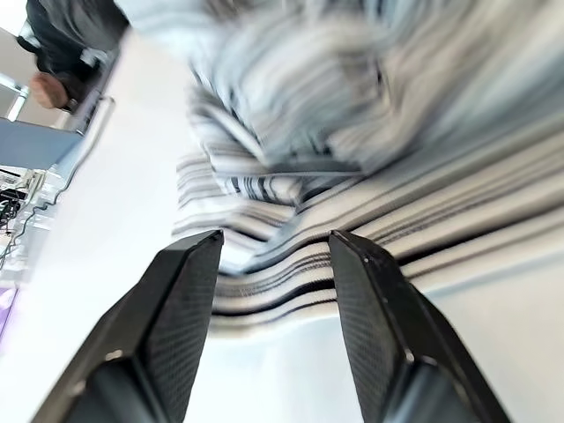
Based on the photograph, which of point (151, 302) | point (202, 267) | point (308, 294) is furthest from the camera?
point (308, 294)

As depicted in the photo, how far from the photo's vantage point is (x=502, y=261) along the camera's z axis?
0.260 ft

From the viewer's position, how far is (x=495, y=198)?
0.273 ft

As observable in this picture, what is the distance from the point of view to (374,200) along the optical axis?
0.340 feet

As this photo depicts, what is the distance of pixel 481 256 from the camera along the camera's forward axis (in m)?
0.082

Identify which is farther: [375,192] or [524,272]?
[375,192]

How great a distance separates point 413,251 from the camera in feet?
0.300

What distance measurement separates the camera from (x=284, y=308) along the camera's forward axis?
0.112m

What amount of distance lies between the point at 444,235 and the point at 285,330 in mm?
69

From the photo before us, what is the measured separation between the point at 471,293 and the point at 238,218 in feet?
0.332

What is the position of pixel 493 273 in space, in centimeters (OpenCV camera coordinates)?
(6.3, 1.4, 8.0)

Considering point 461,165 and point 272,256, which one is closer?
point 461,165

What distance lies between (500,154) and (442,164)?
16mm

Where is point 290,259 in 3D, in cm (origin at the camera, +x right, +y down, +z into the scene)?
(0.3, 1.5, 11.7)

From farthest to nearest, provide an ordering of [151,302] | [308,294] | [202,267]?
1. [308,294]
2. [202,267]
3. [151,302]

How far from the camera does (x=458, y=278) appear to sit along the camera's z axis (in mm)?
83

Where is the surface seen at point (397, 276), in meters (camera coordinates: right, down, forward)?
(0.028, 0.012, 0.065)

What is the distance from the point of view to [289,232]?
0.121 m

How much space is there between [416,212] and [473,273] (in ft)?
0.084

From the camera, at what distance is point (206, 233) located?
0.095 metres

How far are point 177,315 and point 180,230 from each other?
11.9cm

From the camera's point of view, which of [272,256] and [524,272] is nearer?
[524,272]
